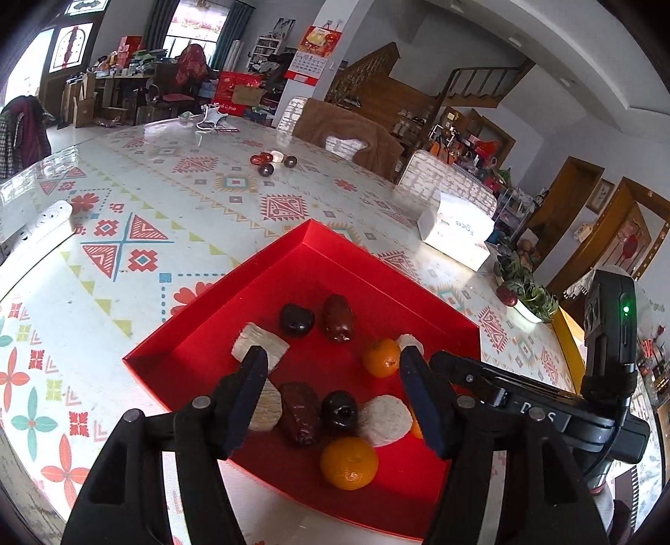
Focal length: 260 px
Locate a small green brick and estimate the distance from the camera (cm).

not in frame

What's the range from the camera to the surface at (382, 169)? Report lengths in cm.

88.0cm

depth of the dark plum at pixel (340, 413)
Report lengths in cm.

14.8cm

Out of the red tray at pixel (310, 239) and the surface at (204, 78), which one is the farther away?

the surface at (204, 78)

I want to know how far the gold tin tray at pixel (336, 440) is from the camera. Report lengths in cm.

not in this picture

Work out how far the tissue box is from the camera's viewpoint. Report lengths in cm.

43.3cm

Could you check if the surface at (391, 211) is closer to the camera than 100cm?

yes

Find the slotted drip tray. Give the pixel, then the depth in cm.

slotted drip tray not found

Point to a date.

(300, 413)

